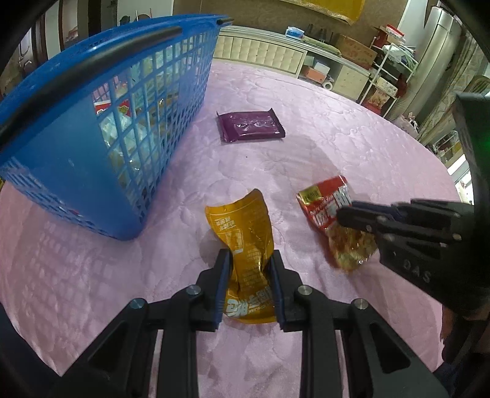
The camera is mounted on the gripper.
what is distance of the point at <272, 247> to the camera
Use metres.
roughly 0.110 m
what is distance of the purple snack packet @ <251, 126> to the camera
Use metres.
roughly 0.202 m
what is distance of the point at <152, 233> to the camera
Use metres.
roughly 0.128 m
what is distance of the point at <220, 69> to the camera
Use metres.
roughly 0.304 m
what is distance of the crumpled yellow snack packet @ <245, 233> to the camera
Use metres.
roughly 0.113 m
